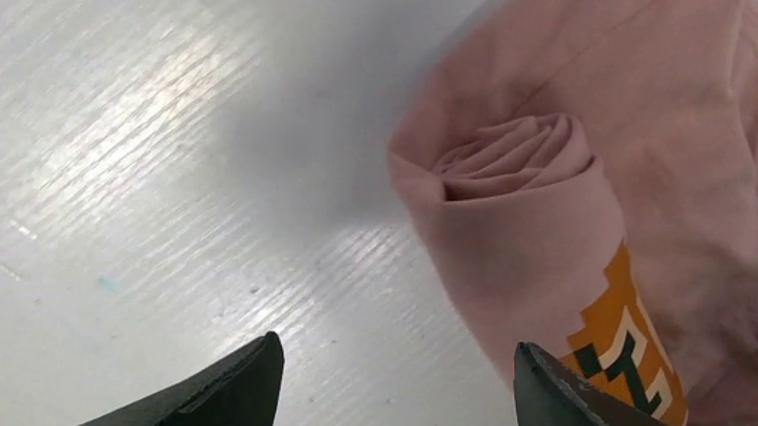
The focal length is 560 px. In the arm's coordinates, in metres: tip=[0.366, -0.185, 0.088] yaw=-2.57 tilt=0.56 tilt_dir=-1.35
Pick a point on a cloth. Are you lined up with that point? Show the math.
Cloth: at (640, 46)
Going straight down, the gripper lands at: (364, 264)
Offset right in the image ≈ 0.104 m
Offset up in the image ≈ 0.080 m
Image right, in the arm's axes = (cos(yaw), sin(yaw)) = (cos(-2.57), sin(-2.57)) = (-0.841, -0.541)
Image up, in the arm's axes = (-sin(yaw), cos(yaw)) = (0.541, -0.841)
Move = offset right × image right + offset up × image up = 0.104 × (-0.841, -0.541) + 0.080 × (0.541, -0.841) = (-0.044, -0.124) m
New position = tip + move = (0.366, -0.185) + (-0.044, -0.124) = (0.322, -0.309) m
Distance to move = √((-0.044)² + (-0.124)²) = 0.132 m
Lined up (within 0.02 m)? 0.132 ≥ 0.02, so no
